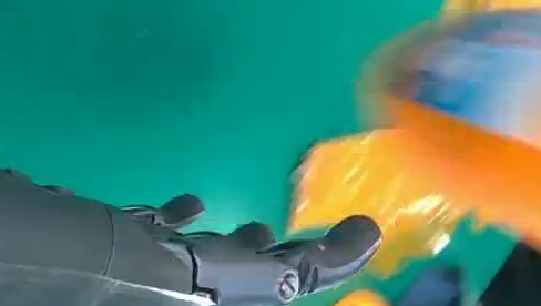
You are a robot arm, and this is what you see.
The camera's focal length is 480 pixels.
distance from camera to pixel (467, 228) = 710 millimetres
distance from camera to pixel (371, 75) = 448 millimetres
distance from camera to pixel (486, 234) = 743 millimetres
distance from camera to pixel (240, 214) = 519 millimetres
pixel (371, 75) to pixel (467, 228) dist = 372 millimetres
